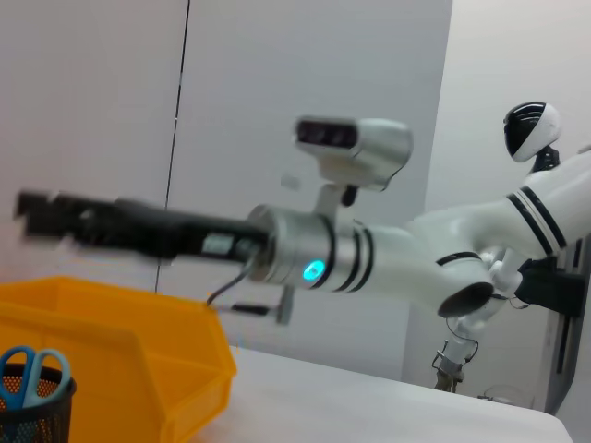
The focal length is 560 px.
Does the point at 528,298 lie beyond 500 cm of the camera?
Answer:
no
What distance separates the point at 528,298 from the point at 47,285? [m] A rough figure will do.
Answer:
1.80 m
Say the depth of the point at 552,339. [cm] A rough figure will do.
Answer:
203 cm
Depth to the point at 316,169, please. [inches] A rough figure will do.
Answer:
34 in
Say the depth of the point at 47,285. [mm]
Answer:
587 mm
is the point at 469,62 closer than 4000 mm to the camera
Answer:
yes
